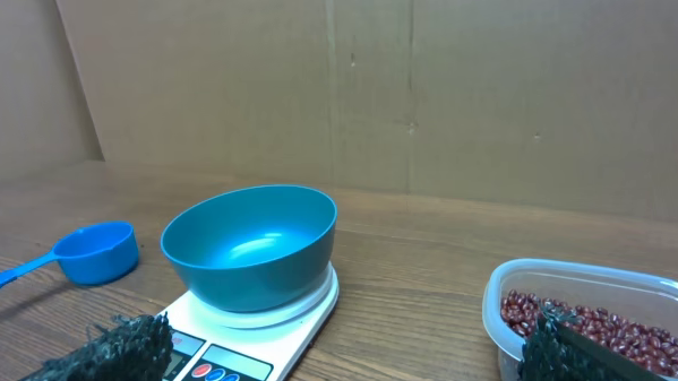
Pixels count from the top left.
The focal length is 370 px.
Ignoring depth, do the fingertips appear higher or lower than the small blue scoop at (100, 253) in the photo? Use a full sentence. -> The fingertips are lower in the photo.
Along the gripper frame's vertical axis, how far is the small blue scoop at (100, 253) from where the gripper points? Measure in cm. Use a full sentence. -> The gripper's vertical error to the small blue scoop at (100, 253), expressed in its own frame, is 16.2 centimeters down.
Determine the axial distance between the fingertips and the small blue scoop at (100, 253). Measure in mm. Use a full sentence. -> Measured along the approach axis, the fingertips are short of the small blue scoop at (100, 253) by 287 millimeters.
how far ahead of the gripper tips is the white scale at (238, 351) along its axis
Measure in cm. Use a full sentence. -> In the pointing direction, the distance still to close between the jaws and the white scale at (238, 351) is 15.7 centimeters.
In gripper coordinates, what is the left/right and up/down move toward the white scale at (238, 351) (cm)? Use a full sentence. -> The alignment correction needed for the white scale at (238, 351) in the end effector's frame is 9.8 centimeters left and 17.4 centimeters down.
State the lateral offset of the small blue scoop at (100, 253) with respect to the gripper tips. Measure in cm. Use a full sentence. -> The left/right gap between the gripper fingers and the small blue scoop at (100, 253) measures 29.6 centimeters left.
